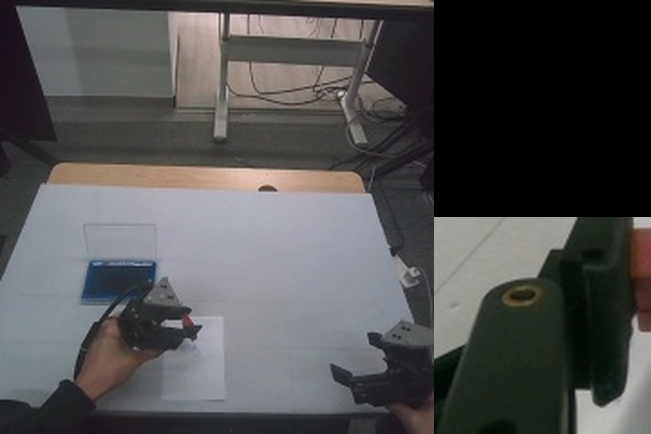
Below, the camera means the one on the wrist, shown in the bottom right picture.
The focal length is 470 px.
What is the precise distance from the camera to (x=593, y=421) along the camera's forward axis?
154mm

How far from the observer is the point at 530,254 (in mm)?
176

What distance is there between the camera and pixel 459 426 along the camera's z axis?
60 mm

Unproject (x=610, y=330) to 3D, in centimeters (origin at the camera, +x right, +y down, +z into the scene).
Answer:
(1.2, 0.1, 8.6)

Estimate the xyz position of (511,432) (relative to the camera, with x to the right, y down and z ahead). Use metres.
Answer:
(-0.003, 0.012, 0.059)

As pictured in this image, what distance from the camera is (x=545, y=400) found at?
6.1 cm

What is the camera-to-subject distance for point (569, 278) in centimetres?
8.4

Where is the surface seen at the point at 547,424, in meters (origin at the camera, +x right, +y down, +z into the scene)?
(0.001, 0.011, 0.058)

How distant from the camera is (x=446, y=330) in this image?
0.173 metres

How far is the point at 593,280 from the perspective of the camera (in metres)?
0.081

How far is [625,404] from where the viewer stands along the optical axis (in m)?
0.154

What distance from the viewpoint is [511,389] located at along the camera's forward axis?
63 millimetres
